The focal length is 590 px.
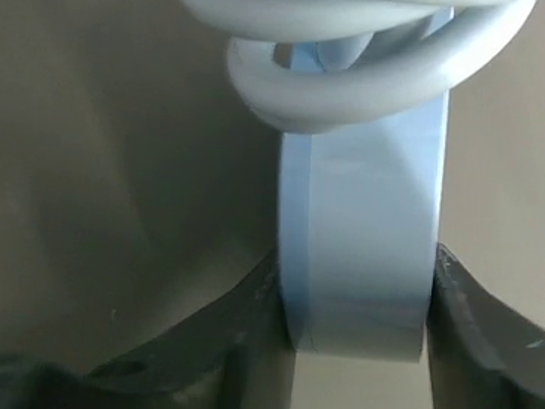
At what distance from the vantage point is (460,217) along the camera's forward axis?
9.90 inches

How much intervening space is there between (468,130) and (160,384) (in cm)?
23.1

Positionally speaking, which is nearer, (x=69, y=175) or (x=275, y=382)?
(x=275, y=382)

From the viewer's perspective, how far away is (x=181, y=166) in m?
0.152

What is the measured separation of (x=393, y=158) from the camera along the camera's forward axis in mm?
104

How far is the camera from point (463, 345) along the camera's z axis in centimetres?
8.4

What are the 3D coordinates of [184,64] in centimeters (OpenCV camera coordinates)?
(-2.3, -3.7, 15.6)

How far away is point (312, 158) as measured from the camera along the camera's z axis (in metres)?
0.106

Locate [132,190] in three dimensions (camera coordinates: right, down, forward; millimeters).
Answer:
(-32, -3, 143)

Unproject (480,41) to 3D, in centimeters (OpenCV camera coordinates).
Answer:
(3.1, -2.5, 8.4)

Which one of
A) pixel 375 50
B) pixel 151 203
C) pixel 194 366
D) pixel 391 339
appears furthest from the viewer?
pixel 151 203

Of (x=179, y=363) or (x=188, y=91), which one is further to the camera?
(x=188, y=91)

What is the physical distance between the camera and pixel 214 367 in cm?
7.6

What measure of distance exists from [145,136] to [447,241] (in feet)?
0.476

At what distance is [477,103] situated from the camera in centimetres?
27.6

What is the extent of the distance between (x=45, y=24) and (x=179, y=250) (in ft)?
0.195

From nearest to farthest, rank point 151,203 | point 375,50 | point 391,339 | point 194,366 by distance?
point 194,366
point 375,50
point 391,339
point 151,203

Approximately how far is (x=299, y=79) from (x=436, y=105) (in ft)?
0.094

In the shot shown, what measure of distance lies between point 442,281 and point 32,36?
0.326ft

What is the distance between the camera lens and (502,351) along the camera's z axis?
77mm

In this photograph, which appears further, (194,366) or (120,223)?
(120,223)

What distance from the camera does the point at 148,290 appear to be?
0.470ft

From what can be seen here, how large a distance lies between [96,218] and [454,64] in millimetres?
87
